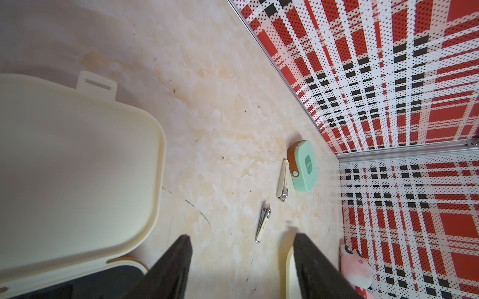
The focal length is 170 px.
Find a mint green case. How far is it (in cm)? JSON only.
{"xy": [305, 177], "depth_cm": 38.7}
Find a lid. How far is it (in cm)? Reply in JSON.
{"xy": [82, 148], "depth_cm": 11.1}
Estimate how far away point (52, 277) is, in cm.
9.7
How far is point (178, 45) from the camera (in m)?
0.206
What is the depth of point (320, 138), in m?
0.626
